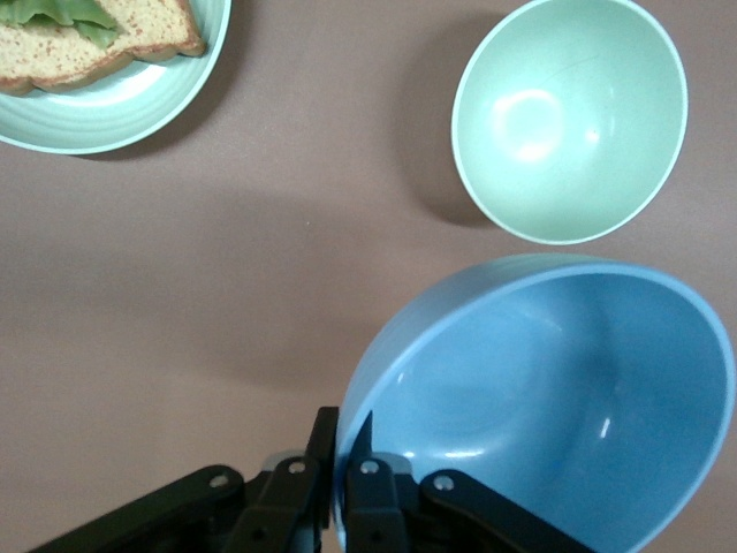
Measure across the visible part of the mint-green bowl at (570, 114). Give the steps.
Actual span ≈ 13.4 cm
Opposite edges: (451, 122), (685, 122)
Span in the image = 685 - 451 = 234 px
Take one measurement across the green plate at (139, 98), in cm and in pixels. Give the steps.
Actual span ≈ 13.5 cm
Opposite edges: (13, 144), (223, 41)
Span in the image = √((223 - 13)² + (144 - 41)²) = 234 px
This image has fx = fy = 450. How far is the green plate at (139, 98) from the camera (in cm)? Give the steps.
Depth = focal length · actual span / span in the image = 450 · 13.5 / 234 = 26.0 cm
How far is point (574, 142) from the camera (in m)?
0.295
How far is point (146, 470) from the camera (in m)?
0.342
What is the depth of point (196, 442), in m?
0.339
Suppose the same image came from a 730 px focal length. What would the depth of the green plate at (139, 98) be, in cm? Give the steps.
Depth = focal length · actual span / span in the image = 730 · 13.5 / 234 = 42.1 cm
